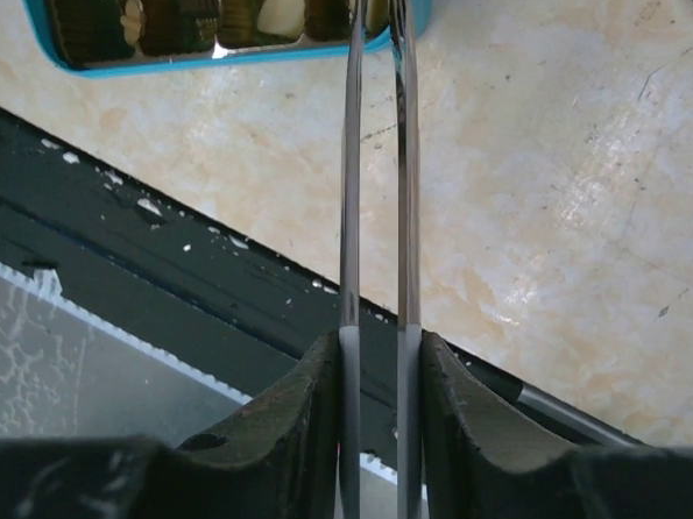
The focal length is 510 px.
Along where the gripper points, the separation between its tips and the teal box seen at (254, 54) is 14 centimetres.
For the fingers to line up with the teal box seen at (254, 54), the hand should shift 6 centimetres left.
